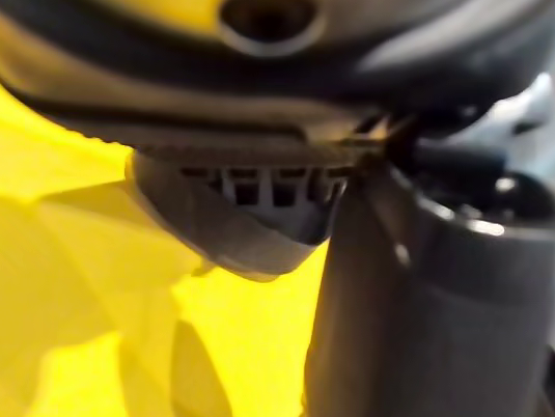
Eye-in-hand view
> Estimate depth: the spot at x=218, y=165. A rough figure will do.
3in
> Measure how much further back the spot at x=117, y=416 is relative to the spot at x=502, y=328. A rough figure will do.
3in
> am i right that the spot at x=138, y=416 is further from camera than the spot at x=56, y=78
(yes/no)
yes
